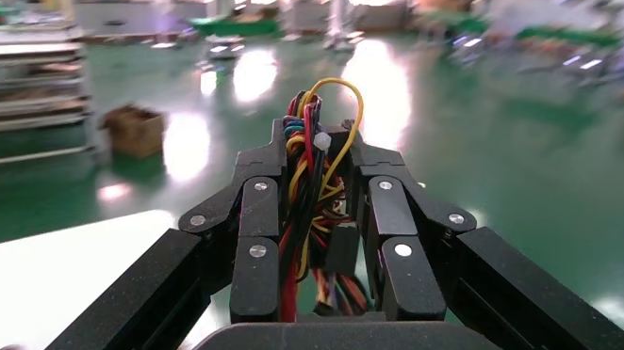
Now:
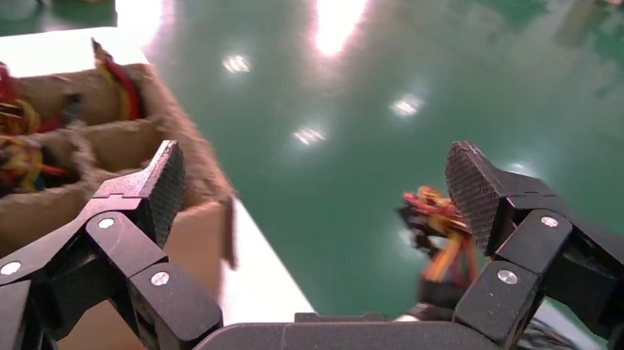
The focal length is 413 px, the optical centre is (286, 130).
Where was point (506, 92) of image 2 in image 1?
[578, 220]
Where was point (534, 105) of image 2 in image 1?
[615, 234]
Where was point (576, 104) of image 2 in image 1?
out of view
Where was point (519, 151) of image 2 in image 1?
[612, 294]
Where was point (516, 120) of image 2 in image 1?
[597, 255]
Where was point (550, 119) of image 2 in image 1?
out of view
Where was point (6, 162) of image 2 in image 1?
out of view
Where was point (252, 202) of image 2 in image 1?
out of view
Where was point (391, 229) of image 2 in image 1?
out of view
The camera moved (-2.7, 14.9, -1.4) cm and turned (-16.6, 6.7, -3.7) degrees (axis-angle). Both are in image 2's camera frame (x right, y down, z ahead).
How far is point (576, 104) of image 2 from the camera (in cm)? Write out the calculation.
Same point in image 1: out of view, so can't triangulate
Estimated depth ≈ 285.4 cm
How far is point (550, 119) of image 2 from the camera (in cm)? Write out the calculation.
Same point in image 1: out of view, so can't triangulate
Estimated depth ≈ 261.7 cm
